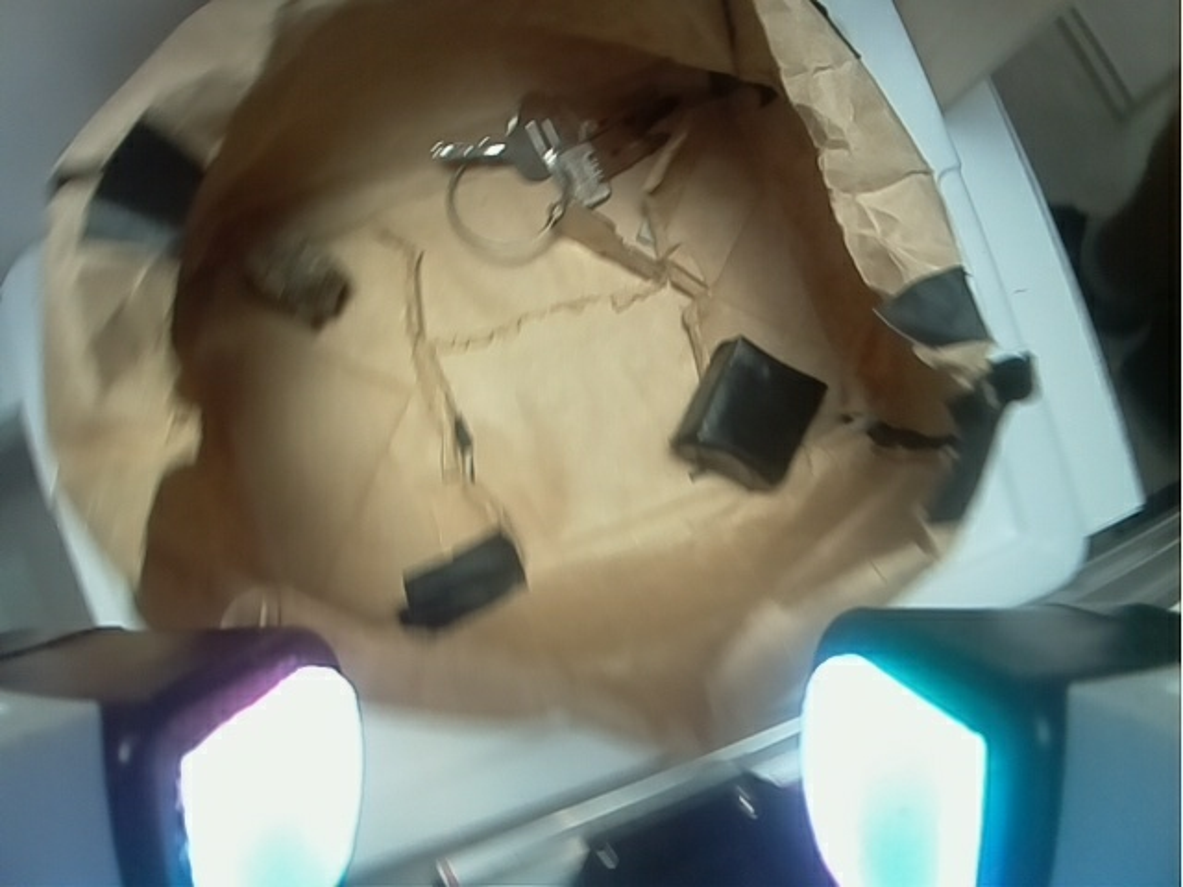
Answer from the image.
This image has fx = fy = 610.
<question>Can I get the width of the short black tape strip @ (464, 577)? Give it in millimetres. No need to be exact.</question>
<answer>24 mm</answer>
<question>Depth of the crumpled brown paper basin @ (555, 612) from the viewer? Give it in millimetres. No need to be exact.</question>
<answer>237 mm</answer>
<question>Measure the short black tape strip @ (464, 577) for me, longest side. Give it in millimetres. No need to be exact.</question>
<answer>56 mm</answer>
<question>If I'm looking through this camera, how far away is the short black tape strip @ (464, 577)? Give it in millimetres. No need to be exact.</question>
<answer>250 mm</answer>
